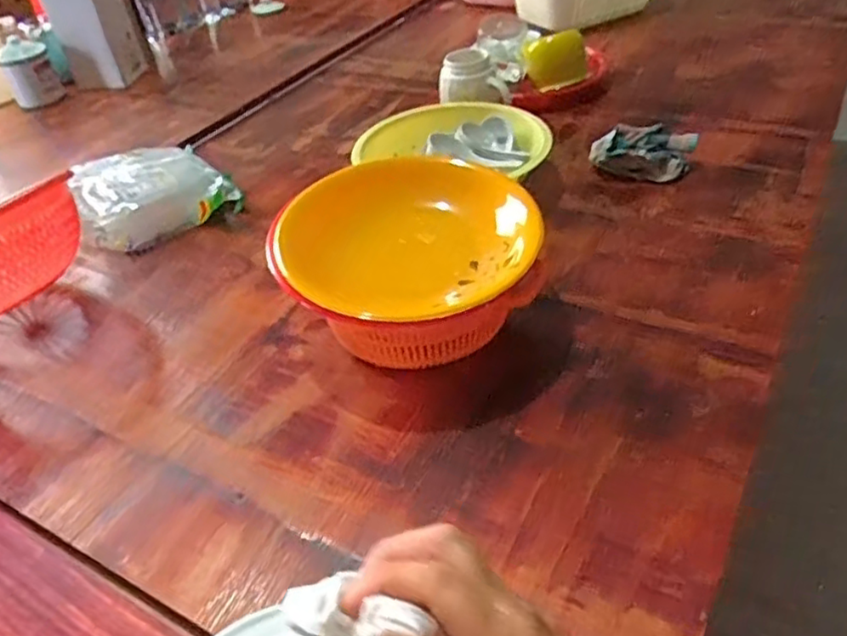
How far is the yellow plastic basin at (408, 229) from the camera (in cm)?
63.6
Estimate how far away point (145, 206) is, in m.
0.907
